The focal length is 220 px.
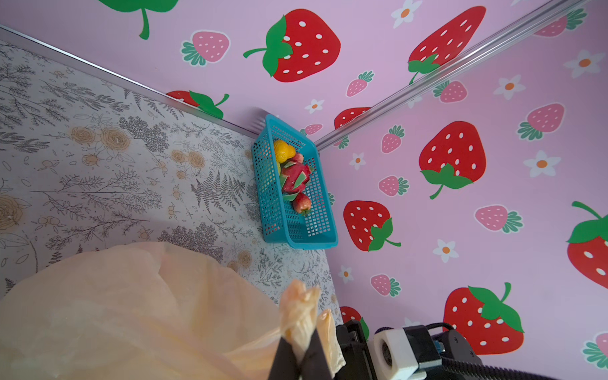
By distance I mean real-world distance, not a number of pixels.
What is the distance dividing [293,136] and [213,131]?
0.252 meters

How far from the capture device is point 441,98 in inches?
28.30

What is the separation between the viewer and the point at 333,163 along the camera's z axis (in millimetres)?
911

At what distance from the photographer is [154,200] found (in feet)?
1.312

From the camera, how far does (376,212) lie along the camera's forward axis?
79.7cm

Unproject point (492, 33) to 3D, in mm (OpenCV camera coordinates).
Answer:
(521, -405, 640)

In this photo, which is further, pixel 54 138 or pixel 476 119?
pixel 476 119

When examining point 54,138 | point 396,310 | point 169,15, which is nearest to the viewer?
point 54,138

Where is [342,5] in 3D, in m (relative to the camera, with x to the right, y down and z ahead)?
(0.076, -0.342, 0.454)

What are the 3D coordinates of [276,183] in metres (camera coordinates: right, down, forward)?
(-0.071, -0.013, 0.561)

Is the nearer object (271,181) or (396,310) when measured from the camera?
(271,181)

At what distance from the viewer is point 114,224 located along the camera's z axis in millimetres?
339

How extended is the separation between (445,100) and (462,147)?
151 mm

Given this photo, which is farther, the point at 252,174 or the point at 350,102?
the point at 350,102

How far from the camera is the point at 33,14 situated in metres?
0.327

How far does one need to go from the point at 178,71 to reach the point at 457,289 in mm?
890

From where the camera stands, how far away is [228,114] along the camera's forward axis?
63.4 cm

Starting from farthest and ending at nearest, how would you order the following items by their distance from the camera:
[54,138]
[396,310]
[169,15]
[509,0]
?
[396,310] > [509,0] > [169,15] > [54,138]

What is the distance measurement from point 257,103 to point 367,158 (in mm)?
436

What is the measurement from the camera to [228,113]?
0.631 m

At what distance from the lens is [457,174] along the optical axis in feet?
2.212

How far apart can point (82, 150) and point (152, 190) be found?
0.355 feet

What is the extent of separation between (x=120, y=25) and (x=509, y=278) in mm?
992
